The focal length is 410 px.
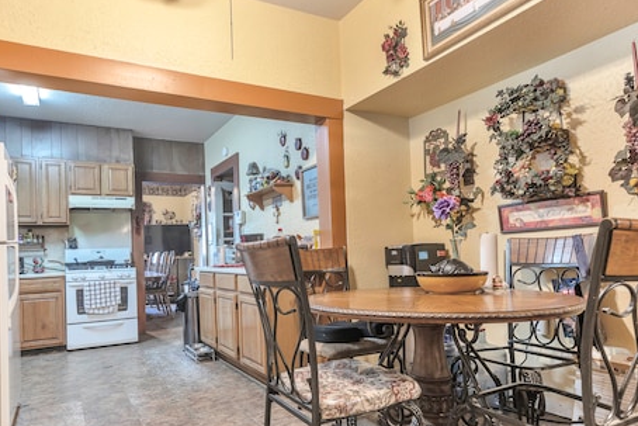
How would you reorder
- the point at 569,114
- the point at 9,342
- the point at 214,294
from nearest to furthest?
the point at 9,342
the point at 569,114
the point at 214,294

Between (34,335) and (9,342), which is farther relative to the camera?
(34,335)

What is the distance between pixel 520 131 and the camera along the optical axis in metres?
2.62

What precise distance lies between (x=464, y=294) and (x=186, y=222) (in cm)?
834

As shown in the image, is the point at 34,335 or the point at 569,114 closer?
the point at 569,114

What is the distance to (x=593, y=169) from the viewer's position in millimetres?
2379

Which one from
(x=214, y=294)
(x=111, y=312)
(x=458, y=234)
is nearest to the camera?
(x=458, y=234)

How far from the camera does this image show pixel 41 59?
2.13 m

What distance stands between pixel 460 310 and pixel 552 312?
0.25 meters

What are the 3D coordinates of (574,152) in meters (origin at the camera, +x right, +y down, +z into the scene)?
(1.39, -0.32, 2.45)

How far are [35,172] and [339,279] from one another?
3.97 m

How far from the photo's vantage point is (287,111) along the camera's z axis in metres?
2.93

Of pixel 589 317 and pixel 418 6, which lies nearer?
pixel 589 317

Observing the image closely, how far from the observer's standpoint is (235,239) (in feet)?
16.9

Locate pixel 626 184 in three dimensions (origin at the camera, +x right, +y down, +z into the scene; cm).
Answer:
(151, -13, 221)

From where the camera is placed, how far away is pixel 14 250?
245 centimetres

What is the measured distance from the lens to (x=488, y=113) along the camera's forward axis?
2887 mm

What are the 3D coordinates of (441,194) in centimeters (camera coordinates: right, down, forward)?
(87, -12, 309)

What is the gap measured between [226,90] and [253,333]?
5.72ft

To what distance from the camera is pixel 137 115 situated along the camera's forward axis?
4615 millimetres

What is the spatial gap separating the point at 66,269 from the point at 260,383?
2963 millimetres

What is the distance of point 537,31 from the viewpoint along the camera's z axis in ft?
7.48

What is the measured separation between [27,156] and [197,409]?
3.82 metres
